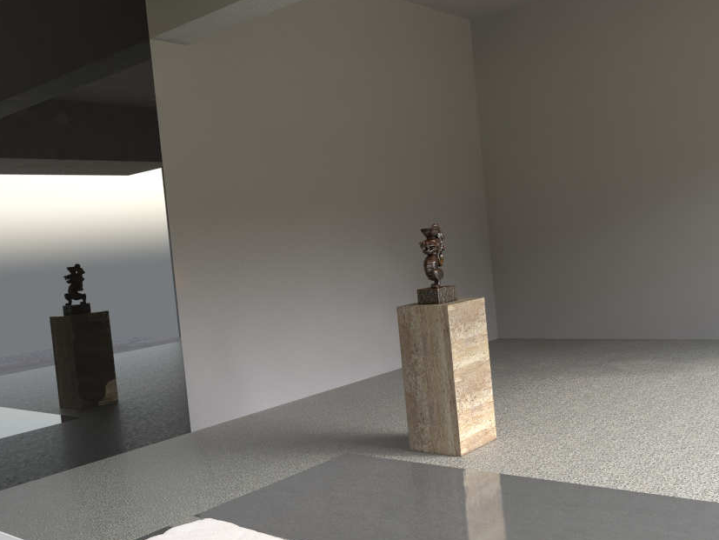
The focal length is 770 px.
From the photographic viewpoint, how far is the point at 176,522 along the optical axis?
2979mm

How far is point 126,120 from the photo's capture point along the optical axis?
170 inches

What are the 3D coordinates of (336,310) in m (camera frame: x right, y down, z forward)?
(-0.17, 0.29, 5.59)

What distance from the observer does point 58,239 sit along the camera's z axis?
396cm

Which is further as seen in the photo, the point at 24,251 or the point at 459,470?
the point at 24,251

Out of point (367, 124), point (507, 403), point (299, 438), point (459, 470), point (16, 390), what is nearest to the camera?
point (459, 470)

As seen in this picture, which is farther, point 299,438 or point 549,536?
point 299,438

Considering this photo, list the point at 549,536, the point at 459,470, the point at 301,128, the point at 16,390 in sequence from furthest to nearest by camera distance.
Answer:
the point at 301,128, the point at 16,390, the point at 459,470, the point at 549,536

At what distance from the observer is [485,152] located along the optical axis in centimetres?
728

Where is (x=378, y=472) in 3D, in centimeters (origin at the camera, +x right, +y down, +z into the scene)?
(8, 89, 339)

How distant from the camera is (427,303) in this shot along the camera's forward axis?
12.0ft

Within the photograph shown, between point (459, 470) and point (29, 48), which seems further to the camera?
point (29, 48)

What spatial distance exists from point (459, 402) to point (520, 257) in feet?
12.5

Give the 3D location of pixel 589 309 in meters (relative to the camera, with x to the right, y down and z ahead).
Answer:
(2.00, 0.34, 6.76)

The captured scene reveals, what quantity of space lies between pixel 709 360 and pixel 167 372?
141 inches

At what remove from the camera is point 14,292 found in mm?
3758

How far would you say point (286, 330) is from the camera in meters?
5.19

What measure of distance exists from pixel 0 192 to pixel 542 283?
4760 millimetres

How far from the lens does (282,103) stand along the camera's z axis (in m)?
5.28

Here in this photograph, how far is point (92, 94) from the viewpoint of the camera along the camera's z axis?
415 cm

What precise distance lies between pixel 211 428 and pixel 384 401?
1102 mm

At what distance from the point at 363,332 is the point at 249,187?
150 cm

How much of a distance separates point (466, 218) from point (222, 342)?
3.05 m
